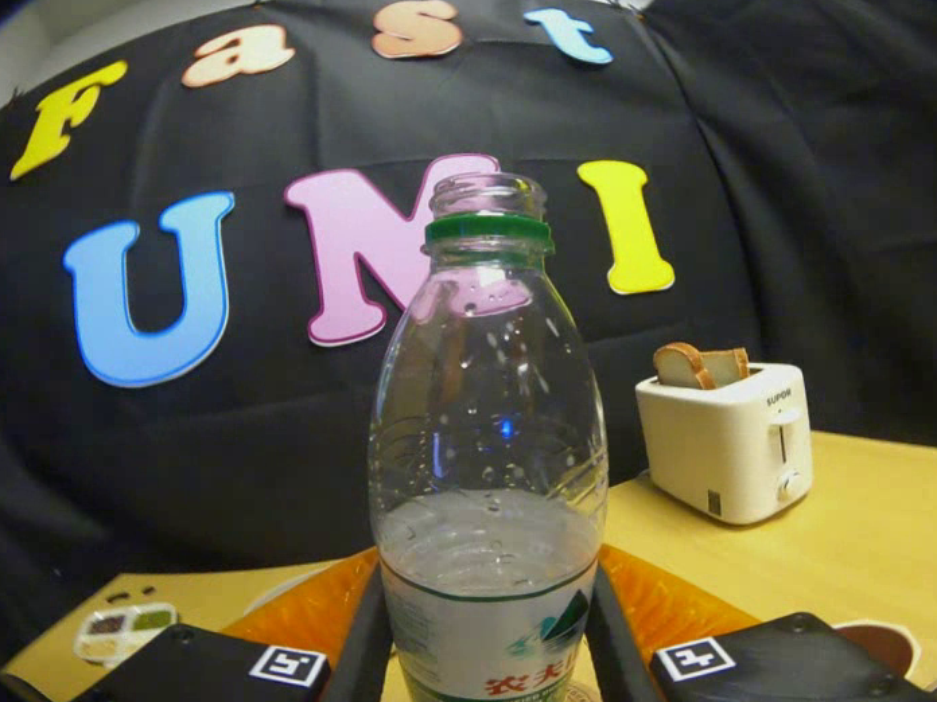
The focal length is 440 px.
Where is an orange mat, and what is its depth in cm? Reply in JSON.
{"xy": [663, 604], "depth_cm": 9.3}
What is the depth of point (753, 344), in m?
0.82
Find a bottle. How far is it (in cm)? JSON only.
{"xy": [488, 456], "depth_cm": 9.3}
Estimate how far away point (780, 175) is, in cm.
71.6
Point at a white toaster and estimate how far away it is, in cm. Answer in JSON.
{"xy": [730, 443], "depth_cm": 36.3}
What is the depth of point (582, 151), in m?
0.72
